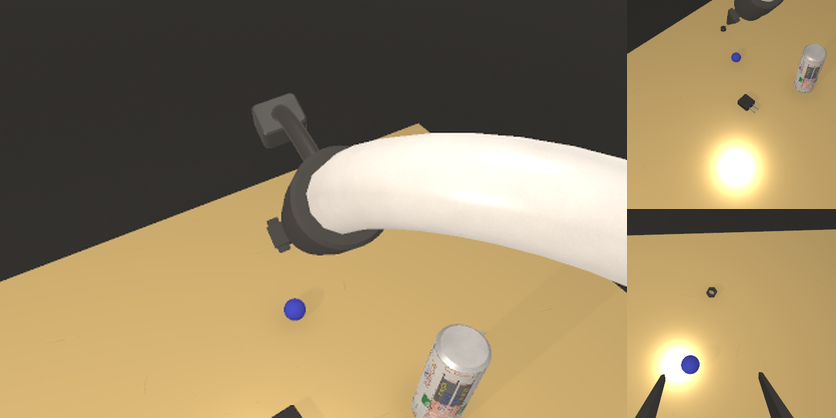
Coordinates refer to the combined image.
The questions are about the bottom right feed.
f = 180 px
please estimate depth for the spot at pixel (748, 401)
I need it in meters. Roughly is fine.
0.29 m
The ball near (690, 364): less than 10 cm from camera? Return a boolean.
false
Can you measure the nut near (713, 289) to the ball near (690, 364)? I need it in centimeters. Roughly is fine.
13 cm
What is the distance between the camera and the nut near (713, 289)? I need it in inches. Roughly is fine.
12 in
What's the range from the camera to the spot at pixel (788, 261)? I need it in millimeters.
384 mm
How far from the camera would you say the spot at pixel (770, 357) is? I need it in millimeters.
317 mm
